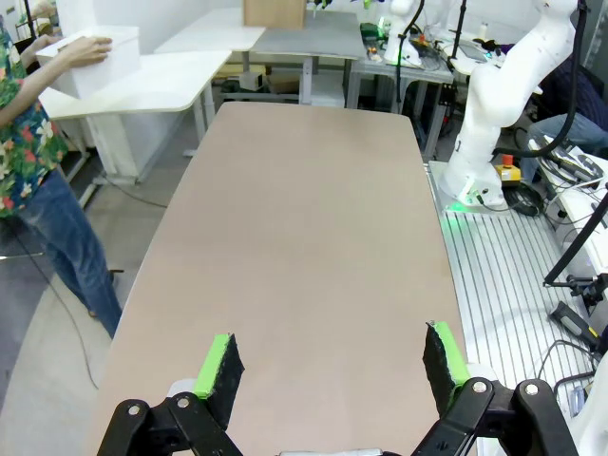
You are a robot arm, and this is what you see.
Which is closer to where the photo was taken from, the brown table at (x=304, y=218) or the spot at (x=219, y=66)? brown table at (x=304, y=218)
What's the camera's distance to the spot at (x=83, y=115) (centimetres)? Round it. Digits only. 107
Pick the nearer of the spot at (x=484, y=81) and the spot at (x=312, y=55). spot at (x=484, y=81)
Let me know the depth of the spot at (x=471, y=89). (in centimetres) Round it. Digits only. 82
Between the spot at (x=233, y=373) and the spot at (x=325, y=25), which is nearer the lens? spot at (x=233, y=373)
